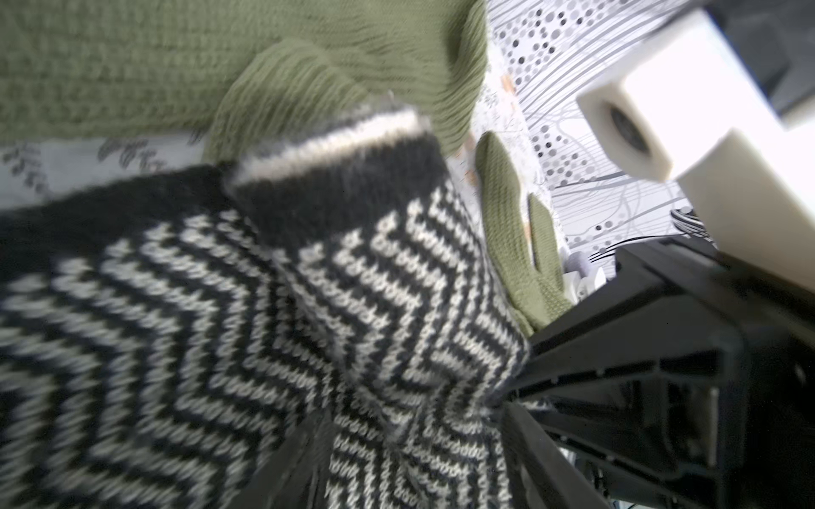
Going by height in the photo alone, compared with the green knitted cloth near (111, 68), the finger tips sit lower.
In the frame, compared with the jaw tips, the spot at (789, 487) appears lower.
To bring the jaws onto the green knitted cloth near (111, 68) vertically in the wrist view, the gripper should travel 10 cm up.
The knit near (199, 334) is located 7 cm from the end effector's fingertips.
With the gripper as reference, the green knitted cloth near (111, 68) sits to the left.
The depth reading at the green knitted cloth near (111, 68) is 9 cm.
